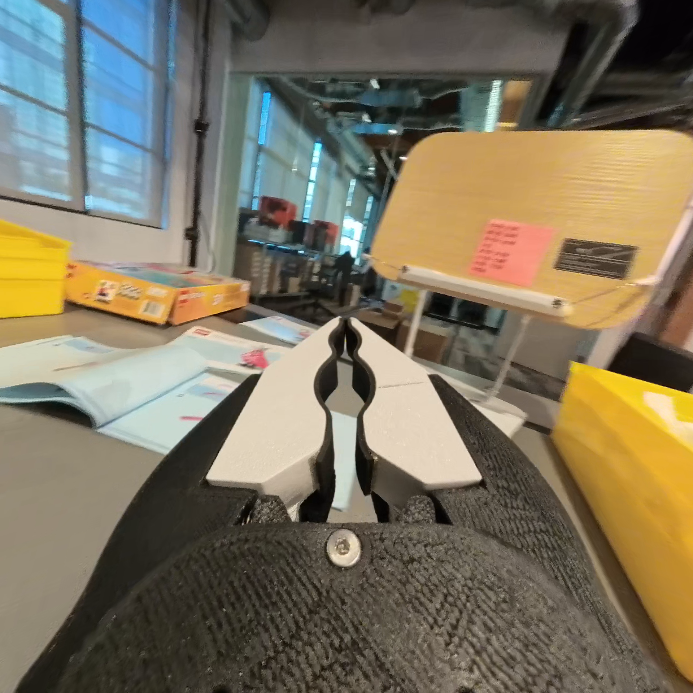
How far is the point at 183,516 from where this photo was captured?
0.06 metres

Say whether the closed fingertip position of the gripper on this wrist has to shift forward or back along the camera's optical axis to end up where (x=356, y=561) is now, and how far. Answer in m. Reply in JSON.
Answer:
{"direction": "back", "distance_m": 0.104}

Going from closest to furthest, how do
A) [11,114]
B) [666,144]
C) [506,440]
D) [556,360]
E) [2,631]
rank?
[506,440]
[2,631]
[666,144]
[11,114]
[556,360]

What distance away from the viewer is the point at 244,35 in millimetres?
2792

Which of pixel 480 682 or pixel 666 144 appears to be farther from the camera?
pixel 666 144

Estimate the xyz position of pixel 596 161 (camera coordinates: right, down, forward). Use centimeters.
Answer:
(30.1, -22.2, 34.9)

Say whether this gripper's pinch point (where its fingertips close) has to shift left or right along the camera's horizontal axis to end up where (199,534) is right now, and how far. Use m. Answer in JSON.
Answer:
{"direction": "left", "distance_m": 0.028}

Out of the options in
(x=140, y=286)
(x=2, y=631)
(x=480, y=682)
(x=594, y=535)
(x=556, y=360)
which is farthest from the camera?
(x=556, y=360)

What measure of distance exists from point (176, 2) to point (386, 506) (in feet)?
14.13

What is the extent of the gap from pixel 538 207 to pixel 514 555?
0.44m

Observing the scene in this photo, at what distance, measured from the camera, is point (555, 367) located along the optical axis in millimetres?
3712

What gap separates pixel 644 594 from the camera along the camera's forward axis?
18.0 centimetres

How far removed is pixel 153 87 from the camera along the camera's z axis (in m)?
2.72

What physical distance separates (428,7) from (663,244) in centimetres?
318.3

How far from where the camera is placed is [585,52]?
2.10 m

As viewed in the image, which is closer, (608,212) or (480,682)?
(480,682)

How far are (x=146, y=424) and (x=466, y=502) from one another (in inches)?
10.26

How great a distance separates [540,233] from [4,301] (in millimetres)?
672

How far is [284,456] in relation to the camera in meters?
0.07

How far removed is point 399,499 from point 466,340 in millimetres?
5193

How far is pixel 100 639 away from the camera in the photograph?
0.04m

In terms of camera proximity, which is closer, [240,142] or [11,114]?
[11,114]

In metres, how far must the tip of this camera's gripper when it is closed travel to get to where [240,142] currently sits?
4.00

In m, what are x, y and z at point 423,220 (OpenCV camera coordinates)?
(0.115, -0.189, 0.436)

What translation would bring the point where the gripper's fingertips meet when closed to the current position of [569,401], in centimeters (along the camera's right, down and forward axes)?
(26.8, 8.0, 19.6)

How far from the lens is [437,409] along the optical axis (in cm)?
8.2

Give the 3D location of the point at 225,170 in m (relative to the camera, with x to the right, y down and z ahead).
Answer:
(-1.346, -1.954, 3.221)
